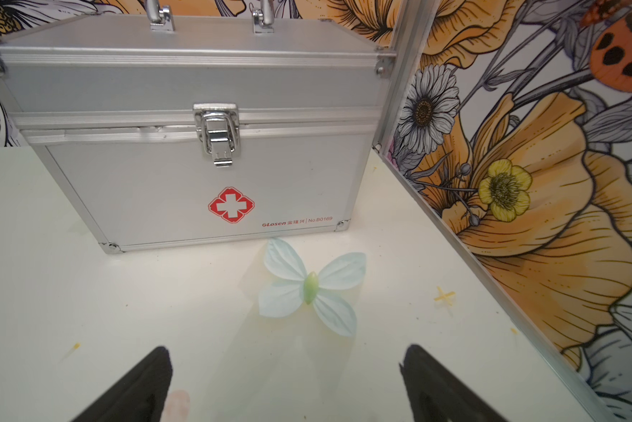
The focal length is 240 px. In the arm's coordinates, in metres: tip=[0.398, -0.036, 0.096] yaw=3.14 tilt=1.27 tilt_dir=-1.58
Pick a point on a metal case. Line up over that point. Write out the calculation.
Metal case: at (198, 132)
Spot straight below the gripper: (283, 408)
Offset right in the image ≈ -0.065 m
Offset up in the image ≈ 0.129 m
Image right, in the arm's axes = (cos(yaw), sin(yaw)) = (cos(3.14), sin(3.14)) = (-1.000, 0.002)
Image up, in the arm's axes = (-sin(yaw), cos(yaw)) = (-0.002, -1.000)
Move = offset right * image right + offset up * image up = -0.065 * (-1.000, 0.002) + 0.129 * (-0.002, -1.000) = (0.065, -0.129) m
New position = tip + move = (0.398, -0.036) + (0.065, -0.129) = (0.463, -0.165) m
Length of the move = sqrt(0.065^2 + (-0.129)^2) = 0.144 m
Lined up before the move (within 0.02 m)? 0.144 >= 0.02, so no
